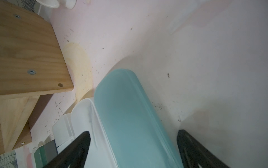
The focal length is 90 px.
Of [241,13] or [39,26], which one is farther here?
[39,26]

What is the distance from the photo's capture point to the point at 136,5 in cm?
11.9

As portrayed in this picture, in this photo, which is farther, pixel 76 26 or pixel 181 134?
pixel 76 26

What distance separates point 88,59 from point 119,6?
95mm

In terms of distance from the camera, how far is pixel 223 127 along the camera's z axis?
0.081 metres

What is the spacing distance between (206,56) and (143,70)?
0.208 feet

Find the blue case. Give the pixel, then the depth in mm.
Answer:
[130,110], 112 mm

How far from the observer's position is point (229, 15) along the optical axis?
0.077 metres

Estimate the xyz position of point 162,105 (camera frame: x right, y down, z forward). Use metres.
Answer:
(0.034, 0.025, 0.108)

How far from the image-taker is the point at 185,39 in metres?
0.093

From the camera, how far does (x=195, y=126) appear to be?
9.1 cm

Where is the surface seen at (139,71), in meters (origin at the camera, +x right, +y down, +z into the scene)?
(0.008, -0.013, 0.121)

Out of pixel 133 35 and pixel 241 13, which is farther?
pixel 133 35

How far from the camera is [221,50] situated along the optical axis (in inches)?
3.14

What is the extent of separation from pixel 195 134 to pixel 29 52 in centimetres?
28.1

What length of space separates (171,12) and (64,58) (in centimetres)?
23.5

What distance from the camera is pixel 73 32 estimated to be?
0.640ft

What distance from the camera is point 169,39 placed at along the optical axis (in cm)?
10.1
